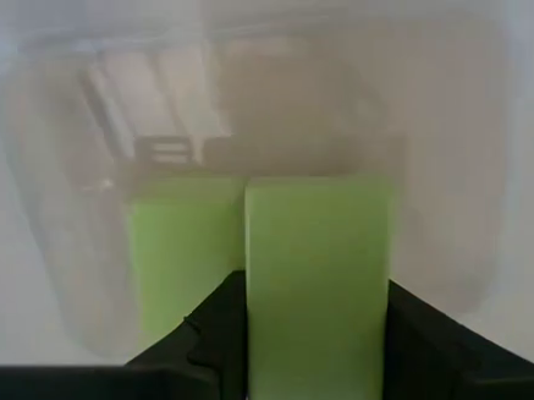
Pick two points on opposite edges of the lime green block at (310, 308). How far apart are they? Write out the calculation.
Real size ~ 2.9 cm
Edge pixels: (248, 308), (385, 308)
Size in pixels = 385 - 248 = 137 px
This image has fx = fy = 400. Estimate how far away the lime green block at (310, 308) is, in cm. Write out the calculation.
Depth = focal length * real size / size in pixels = 400 * 2.9 / 137 = 8.5 cm
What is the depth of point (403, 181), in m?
0.152
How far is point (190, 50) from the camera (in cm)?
13.2
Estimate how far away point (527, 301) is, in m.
0.176
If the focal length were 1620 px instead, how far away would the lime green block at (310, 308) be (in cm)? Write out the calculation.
Depth = focal length * real size / size in pixels = 1620 * 2.9 / 137 = 34.3 cm
